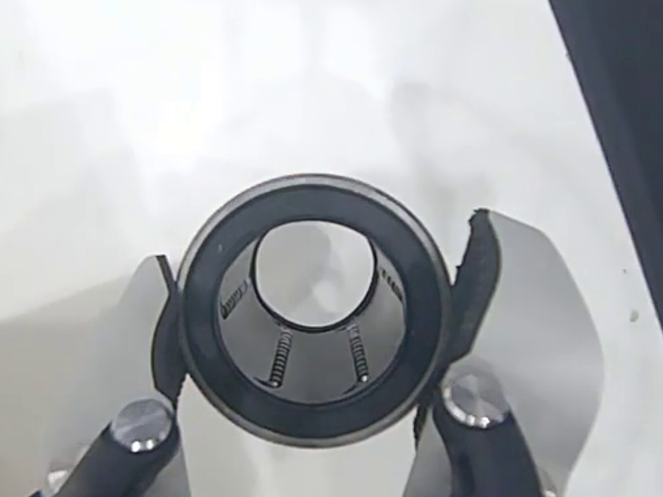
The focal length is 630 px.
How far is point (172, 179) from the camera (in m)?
0.215
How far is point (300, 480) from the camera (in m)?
0.227
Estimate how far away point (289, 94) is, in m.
0.209
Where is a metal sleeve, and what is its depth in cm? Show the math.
Pixel: (317, 420)
Edges: (231, 420), (396, 201)
Size in the image = √((396 - 231)² + (420 - 201)²) = 274 px
True size ≈ 5.2 cm
Distance from the camera = focal length · true size / size in the image = 630 · 5.2 / 274 = 12.0 cm
